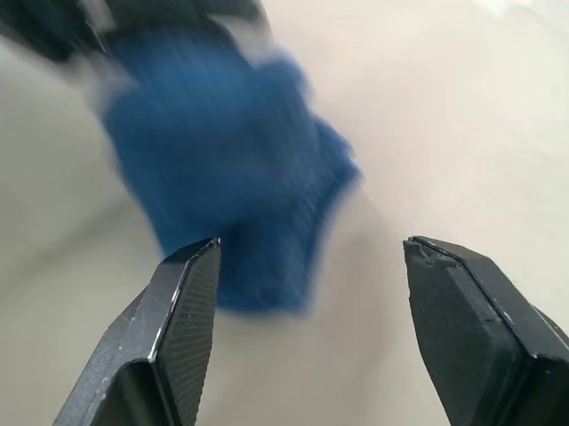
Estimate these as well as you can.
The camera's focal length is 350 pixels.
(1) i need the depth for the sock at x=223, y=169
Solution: about 0.100m
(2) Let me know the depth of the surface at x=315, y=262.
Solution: about 0.126m
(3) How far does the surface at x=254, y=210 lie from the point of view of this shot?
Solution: about 0.106m
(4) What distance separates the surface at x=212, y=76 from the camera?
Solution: about 0.096m
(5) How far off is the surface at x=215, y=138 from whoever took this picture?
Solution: about 0.096m
